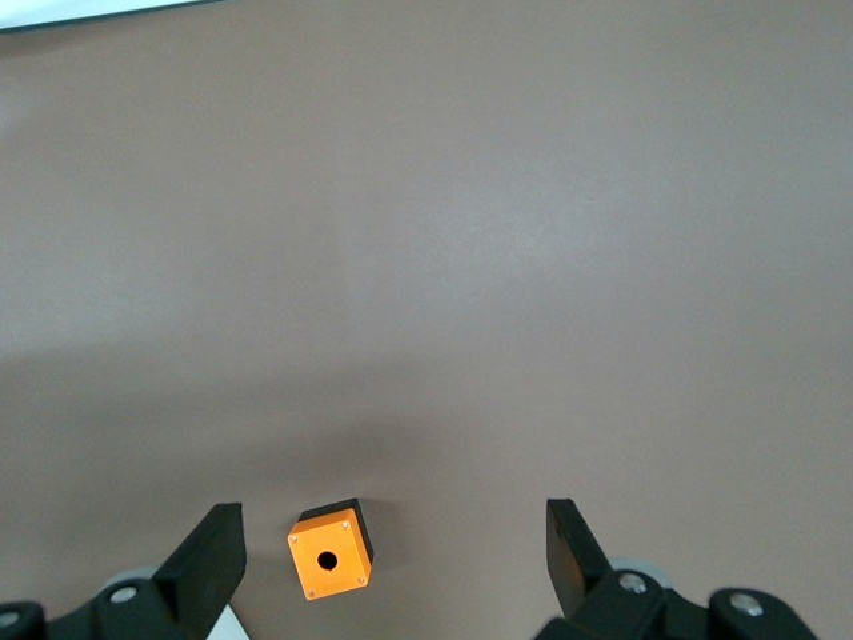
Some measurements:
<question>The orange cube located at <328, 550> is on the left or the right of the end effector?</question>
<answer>Left.</answer>
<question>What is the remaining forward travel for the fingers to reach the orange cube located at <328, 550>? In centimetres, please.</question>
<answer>37.1 centimetres.</answer>
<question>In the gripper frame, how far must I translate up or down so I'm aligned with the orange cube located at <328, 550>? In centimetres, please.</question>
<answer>Down 23.2 centimetres.</answer>
